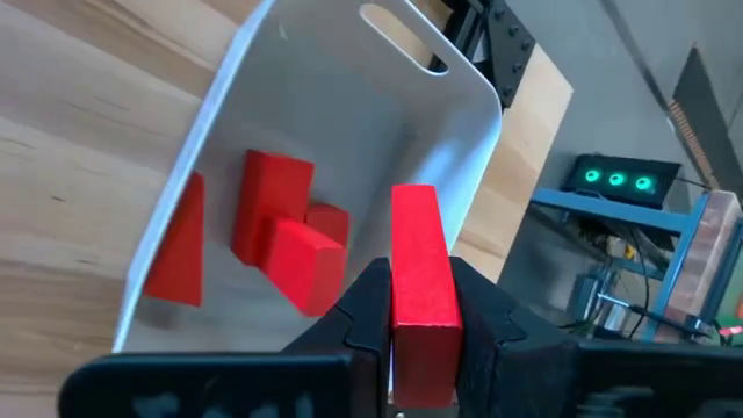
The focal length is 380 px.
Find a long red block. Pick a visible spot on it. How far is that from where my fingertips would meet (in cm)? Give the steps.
Where the fingertips would meet: at (416, 273), depth ≈ 10.9 cm
Long red block: at (419, 232), depth ≈ 10.2 cm
Forward = object depth - fingertip depth = 10.2 - 10.9 = -0.7 cm
Right of the fingertips ≈ 0.0 cm
Down from the fingertips ≈ -1.2 cm
Total distance = sqrt(forward^2 + right^2 + down^2) = sqrt((-0.7)^2 + 0.0^2 + (-1.2)^2) = 1.4 cm
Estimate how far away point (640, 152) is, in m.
2.546
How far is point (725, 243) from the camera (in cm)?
100.7
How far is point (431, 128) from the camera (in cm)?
25.8
